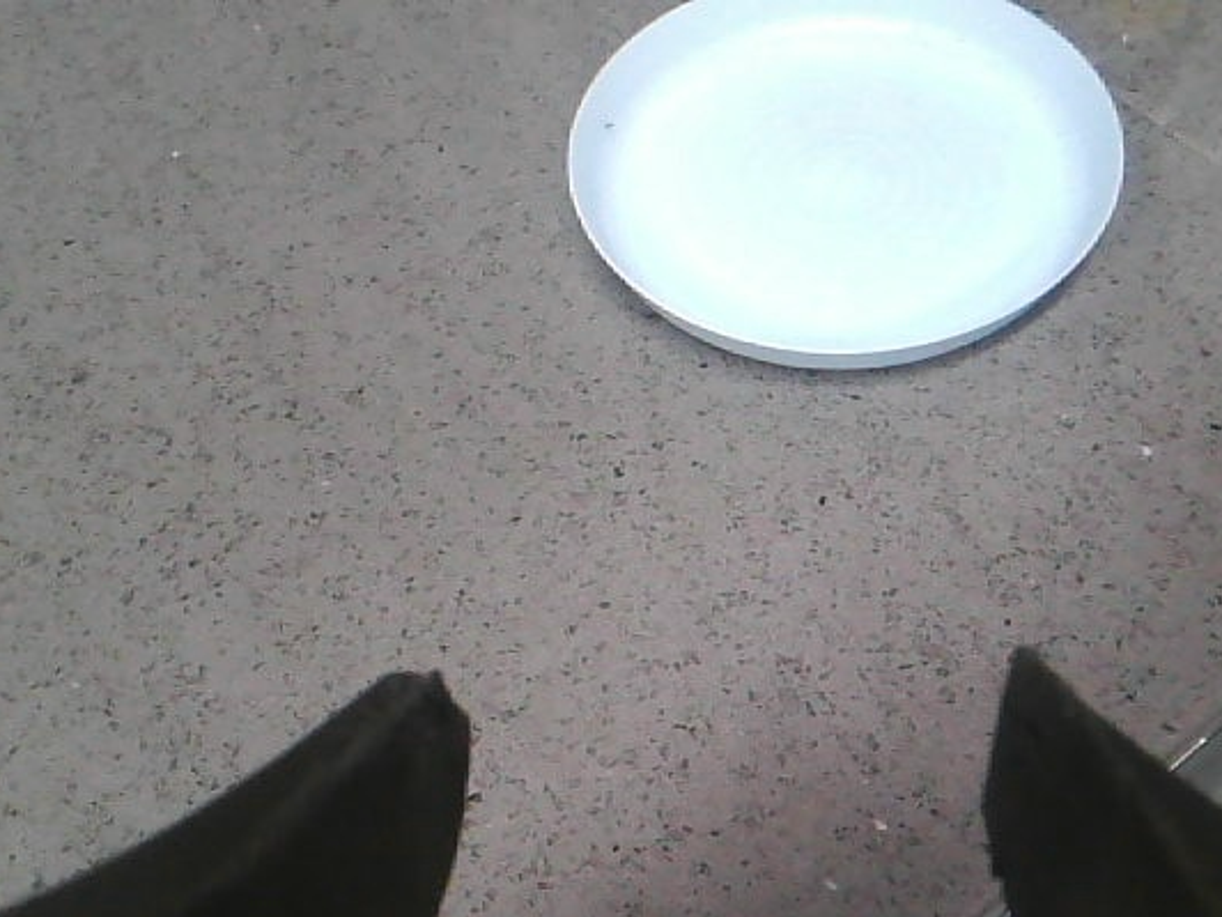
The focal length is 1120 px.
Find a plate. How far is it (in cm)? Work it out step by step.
Pixel: (830, 182)
Endpoints: (570, 183), (1119, 183)
Apparent span = 1119 − 570 = 549 px
Actual span ≈ 17.9 cm
Distance from the camera = focal length × actual span ÷ apparent span = 1120 × 17.9 ÷ 549 = 36.5 cm
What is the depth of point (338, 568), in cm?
32.3
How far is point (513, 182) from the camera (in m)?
0.403
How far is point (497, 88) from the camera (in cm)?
43.1
